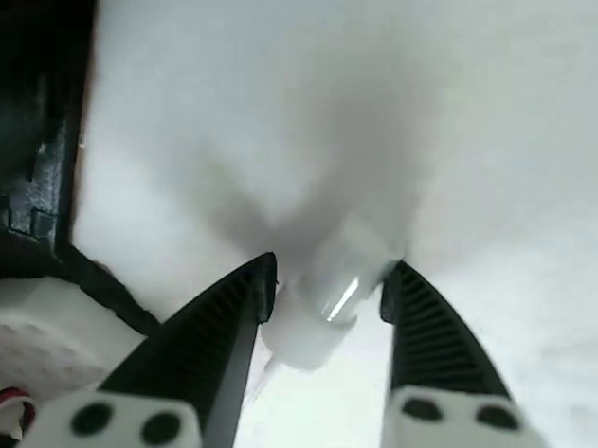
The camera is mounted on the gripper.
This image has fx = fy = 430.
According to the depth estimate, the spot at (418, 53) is 86 millimetres from the camera.
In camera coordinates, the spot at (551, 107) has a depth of 88 millimetres.
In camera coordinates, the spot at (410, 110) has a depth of 92 millimetres.
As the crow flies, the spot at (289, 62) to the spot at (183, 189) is 43 millimetres.
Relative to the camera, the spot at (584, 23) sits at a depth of 78 millimetres.
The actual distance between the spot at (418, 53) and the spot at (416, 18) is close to 6 millimetres.
